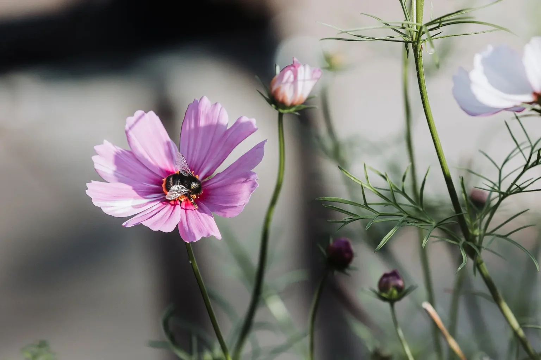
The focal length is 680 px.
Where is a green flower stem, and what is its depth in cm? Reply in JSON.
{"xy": [456, 202], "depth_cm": 22.6}
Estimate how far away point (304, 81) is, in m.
0.253
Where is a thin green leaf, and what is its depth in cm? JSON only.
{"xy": [474, 22], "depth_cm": 20.9}
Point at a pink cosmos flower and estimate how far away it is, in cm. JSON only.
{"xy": [177, 173], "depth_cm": 26.6}
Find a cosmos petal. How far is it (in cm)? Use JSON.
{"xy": [210, 136], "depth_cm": 25.4}
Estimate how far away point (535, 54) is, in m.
0.242
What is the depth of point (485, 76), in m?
0.246
